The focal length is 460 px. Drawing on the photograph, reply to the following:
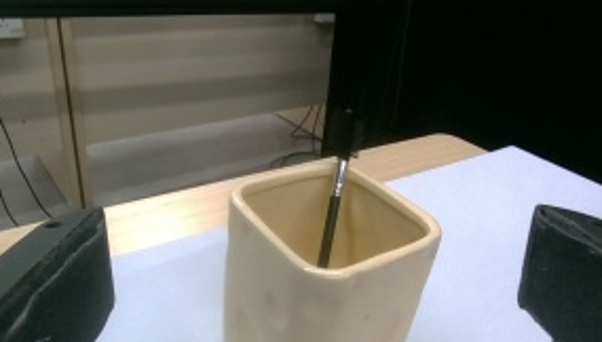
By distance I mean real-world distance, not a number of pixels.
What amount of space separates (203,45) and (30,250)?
152.2 cm

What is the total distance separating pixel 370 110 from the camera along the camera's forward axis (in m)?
1.523

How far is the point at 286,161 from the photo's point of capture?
6.431ft

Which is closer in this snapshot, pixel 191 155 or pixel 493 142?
pixel 493 142

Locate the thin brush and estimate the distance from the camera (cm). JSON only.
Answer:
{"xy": [336, 205], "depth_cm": 25.0}

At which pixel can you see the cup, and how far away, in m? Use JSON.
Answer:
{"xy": [328, 300], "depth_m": 0.180}

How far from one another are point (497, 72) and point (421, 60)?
25.9 cm

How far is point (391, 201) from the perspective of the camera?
23.7cm

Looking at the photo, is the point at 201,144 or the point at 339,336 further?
the point at 201,144

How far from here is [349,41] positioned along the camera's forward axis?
1374mm

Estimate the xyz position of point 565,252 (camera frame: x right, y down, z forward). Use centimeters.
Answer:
(4.8, 1.5, 8.5)

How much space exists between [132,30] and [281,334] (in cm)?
133.9

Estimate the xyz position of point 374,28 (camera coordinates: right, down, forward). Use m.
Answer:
(0.213, -0.415, 1.381)

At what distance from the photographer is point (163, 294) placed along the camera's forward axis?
29.9cm

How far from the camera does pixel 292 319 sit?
18.9 cm

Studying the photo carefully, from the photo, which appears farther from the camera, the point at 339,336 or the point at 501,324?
the point at 501,324

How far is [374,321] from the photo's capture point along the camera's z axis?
0.667ft

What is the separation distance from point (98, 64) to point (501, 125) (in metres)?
1.133

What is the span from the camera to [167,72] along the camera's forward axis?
1.465 m
